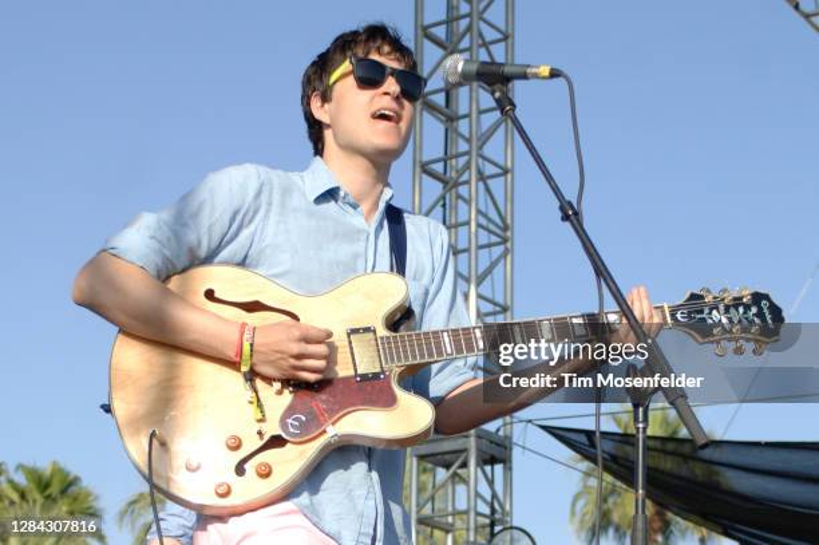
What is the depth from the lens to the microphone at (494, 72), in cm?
419.5
